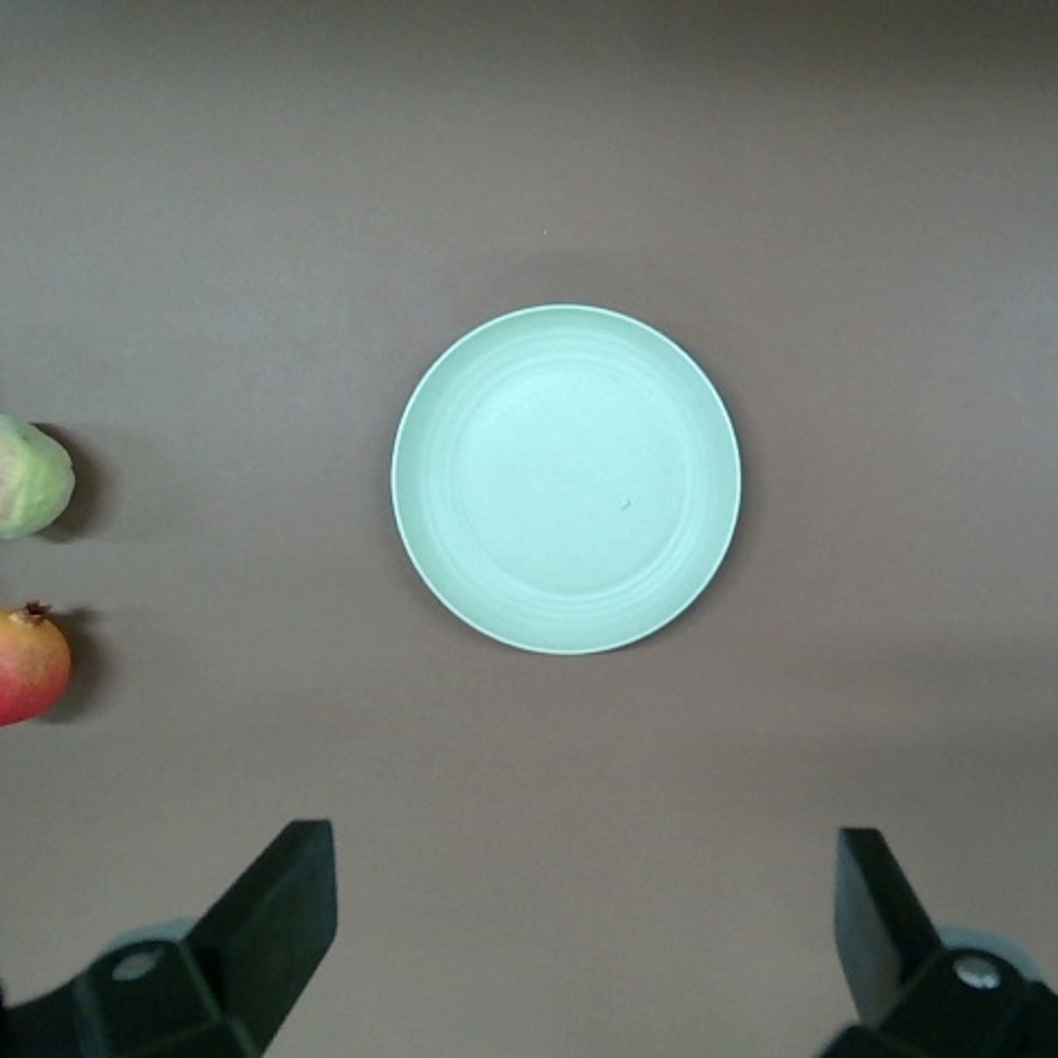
[INFO] estimated width of the plate at column 567, row 472: 22.5 cm
[INFO] the plate at column 567, row 472 / the apple-like fruit at column 5, row 472 distance: 34.4 cm
